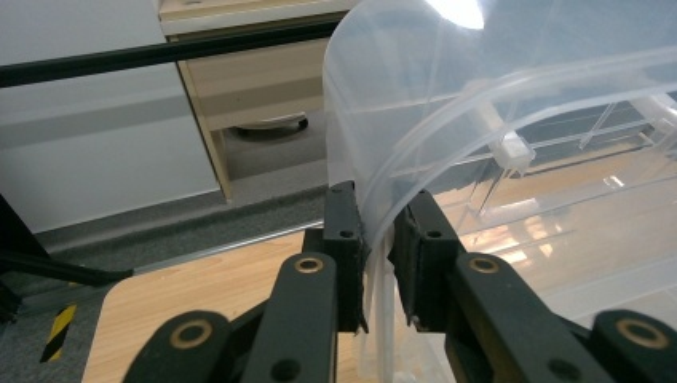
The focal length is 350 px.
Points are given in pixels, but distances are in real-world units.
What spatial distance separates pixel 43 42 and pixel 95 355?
1.071m

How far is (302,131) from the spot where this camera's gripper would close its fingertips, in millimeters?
1852

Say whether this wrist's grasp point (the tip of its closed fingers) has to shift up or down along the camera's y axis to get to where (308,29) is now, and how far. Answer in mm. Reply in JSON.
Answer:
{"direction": "up", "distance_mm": 432}

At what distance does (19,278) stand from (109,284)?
344 millimetres

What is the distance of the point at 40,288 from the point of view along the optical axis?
45.67 inches

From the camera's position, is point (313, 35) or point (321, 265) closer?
point (321, 265)

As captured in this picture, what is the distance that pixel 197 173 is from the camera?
136.6 centimetres

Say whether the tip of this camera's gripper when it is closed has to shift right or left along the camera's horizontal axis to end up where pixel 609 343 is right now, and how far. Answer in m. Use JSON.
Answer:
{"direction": "right", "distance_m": 0.033}

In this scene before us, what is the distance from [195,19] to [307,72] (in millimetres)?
409

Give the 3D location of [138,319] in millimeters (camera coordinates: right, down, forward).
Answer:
(-211, 136, 361)

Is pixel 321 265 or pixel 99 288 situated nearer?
pixel 321 265

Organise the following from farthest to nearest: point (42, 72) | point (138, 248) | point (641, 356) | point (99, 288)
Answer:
point (138, 248)
point (99, 288)
point (42, 72)
point (641, 356)

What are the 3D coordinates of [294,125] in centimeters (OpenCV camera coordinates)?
(-25.2, -37.0, 195.8)

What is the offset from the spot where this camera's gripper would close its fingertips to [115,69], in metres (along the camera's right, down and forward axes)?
(-0.541, -0.296, 0.703)

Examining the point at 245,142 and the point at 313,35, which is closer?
the point at 313,35

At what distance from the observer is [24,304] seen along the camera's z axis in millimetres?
1117

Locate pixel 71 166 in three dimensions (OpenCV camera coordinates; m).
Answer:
(-0.937, -0.084, 1.200)

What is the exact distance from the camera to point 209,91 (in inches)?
48.64

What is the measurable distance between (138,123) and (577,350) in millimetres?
1379

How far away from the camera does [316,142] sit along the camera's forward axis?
1820 millimetres

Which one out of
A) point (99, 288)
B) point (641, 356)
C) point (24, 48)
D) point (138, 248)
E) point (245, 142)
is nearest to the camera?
point (641, 356)

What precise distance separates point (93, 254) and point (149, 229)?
20.3cm

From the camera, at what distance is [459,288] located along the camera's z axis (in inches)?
2.80

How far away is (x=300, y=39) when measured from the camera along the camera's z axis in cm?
91.7

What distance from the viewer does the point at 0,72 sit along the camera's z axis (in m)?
0.741

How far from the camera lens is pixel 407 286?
8.6cm

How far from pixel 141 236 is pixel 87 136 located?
41.4 centimetres
